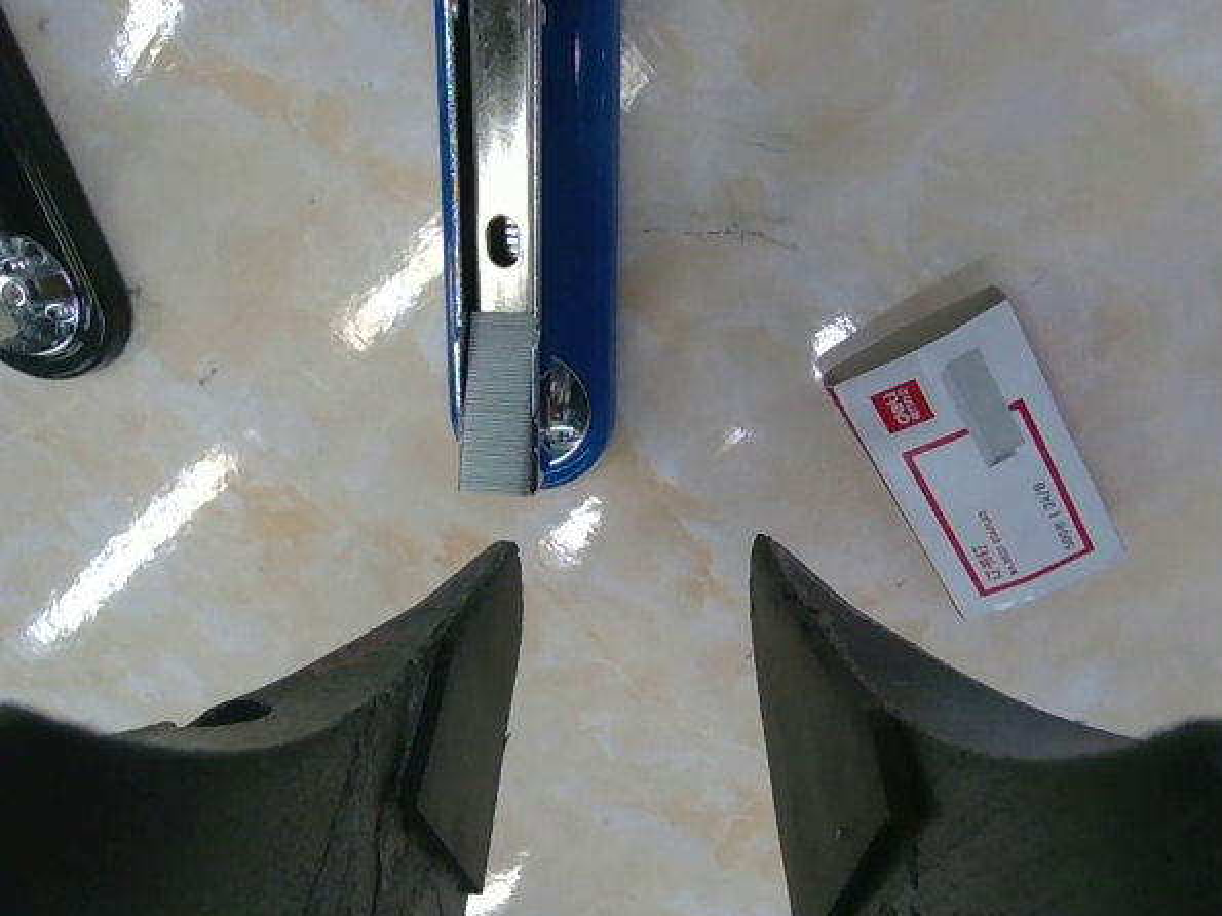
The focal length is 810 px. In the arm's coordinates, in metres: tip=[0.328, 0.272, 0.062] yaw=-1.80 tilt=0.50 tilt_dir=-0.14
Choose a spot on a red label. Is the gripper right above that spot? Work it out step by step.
Red label: at (900, 407)
Going straight down, the gripper lands at: (648, 464)
Error right in the picture ≈ 0.054 m
Error up in the picture ≈ 0.021 m
Picture right, in the arm's axes = (cos(yaw), sin(yaw)) = (cos(-1.80), sin(-1.80)) = (-0.227, -0.974)
Picture up, in the arm's axes = (-sin(yaw), cos(yaw)) = (0.974, -0.227)
Move = error right × picture right + error up × picture up = 0.054 × (-0.227, -0.974) + 0.021 × (0.974, -0.227) = (0.008, -0.057) m
New position = tip + move = (0.328, 0.272) + (0.008, -0.057) = (0.336, 0.215) m
Distance to move = √(0.008² + (-0.057)²) = 0.058 m
Lined up (within 0.02 m)? 0.058 ≥ 0.02, so no
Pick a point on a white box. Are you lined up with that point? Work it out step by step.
White box: at (947, 403)
Going straight down, the gripper lands at: (648, 464)
Error right in the picture ≈ 0.062 m
Error up in the picture ≈ 0.023 m
Picture right, in the arm's axes = (cos(yaw), sin(yaw)) = (cos(-1.80), sin(-1.80)) = (-0.227, -0.974)
Picture up, in the arm's axes = (-sin(yaw), cos(yaw)) = (0.974, -0.227)
Move = error right × picture right + error up × picture up = 0.062 × (-0.227, -0.974) + 0.023 × (0.974, -0.227) = (0.008, -0.066) m
New position = tip + move = (0.328, 0.272) + (0.008, -0.066) = (0.336, 0.206) m
Distance to move = √(0.008² + (-0.066)²) = 0.066 m
Lined up (within 0.02 m)? 0.066 ≥ 0.02, so no
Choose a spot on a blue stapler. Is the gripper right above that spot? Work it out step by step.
Blue stapler: at (526, 17)
Going straight down, the gripper lands at: (648, 464)
Error right in the picture ≈ -0.019 m
Error up in the picture ≈ 0.091 m
Picture right, in the arm's axes = (cos(yaw), sin(yaw)) = (cos(-1.80), sin(-1.80)) = (-0.227, -0.974)
Picture up, in the arm's axes = (-sin(yaw), cos(yaw)) = (0.974, -0.227)
Move = error right × picture right + error up × picture up = -0.019 × (-0.227, -0.974) + 0.091 × (0.974, -0.227) = (0.093, -0.002) m
New position = tip + move = (0.328, 0.272) + (0.093, -0.002) = (0.421, 0.270) m
Distance to move = √(0.093² + (-0.002)²) = 0.093 m
Lined up (within 0.02 m)? 0.093 ≥ 0.02, so no
